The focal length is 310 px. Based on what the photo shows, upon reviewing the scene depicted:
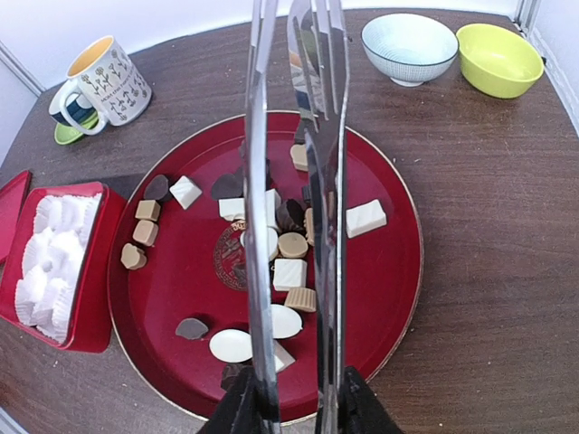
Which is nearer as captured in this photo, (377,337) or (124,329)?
(377,337)

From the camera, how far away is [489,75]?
257mm

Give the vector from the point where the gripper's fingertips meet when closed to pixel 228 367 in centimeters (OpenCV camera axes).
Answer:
(-5.3, 6.6, 12.7)

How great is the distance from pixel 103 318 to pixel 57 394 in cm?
14.4

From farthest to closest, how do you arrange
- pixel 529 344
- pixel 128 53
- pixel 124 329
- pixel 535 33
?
pixel 128 53 → pixel 535 33 → pixel 124 329 → pixel 529 344

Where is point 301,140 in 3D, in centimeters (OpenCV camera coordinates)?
(0.8, -7.2, 29.1)

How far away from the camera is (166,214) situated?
1.036ft

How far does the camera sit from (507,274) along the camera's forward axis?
0.725 ft

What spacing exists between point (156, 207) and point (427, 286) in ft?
0.910

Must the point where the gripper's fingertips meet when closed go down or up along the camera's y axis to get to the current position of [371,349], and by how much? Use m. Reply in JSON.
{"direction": "down", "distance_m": 0.051}

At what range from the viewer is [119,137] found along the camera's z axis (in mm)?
402

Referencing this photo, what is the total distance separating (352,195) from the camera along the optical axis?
0.919ft

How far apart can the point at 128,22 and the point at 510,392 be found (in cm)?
81.3

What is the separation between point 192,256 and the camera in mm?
289

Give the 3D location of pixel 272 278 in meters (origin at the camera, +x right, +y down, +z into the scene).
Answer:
(-0.018, 0.053, 0.253)

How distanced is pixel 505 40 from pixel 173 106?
1.519 feet

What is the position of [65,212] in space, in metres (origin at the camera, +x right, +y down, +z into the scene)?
(-0.298, -0.003, 0.324)

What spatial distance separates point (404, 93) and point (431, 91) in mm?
34

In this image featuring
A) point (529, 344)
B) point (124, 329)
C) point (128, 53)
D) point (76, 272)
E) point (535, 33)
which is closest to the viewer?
point (529, 344)

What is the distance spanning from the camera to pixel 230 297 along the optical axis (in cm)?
26.3

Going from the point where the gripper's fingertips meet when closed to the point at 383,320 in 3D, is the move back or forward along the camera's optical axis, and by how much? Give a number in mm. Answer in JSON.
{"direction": "forward", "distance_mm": 136}

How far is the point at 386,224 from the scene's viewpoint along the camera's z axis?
10.28 inches

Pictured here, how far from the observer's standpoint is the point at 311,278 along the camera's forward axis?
0.838 feet

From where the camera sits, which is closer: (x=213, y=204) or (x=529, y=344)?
(x=529, y=344)

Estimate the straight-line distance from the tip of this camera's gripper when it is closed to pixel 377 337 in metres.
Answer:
0.152

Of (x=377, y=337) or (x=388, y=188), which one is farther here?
(x=388, y=188)

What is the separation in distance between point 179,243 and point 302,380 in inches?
6.99
